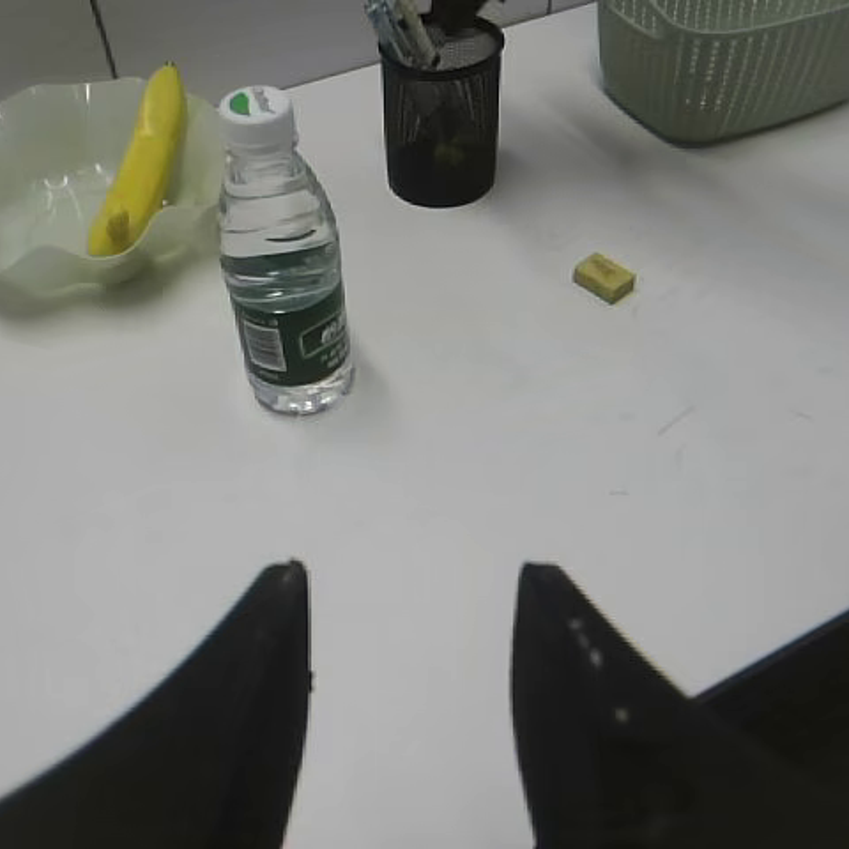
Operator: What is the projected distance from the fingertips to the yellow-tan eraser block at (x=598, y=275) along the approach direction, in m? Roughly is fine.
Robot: 0.42 m.
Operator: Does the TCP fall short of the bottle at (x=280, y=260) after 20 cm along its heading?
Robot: Yes.
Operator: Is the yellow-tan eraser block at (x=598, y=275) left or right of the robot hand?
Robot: Right.
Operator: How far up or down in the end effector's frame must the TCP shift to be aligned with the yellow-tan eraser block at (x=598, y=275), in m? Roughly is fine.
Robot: 0.05 m down.
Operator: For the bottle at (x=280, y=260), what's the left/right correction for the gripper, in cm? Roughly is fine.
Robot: 5 cm left.
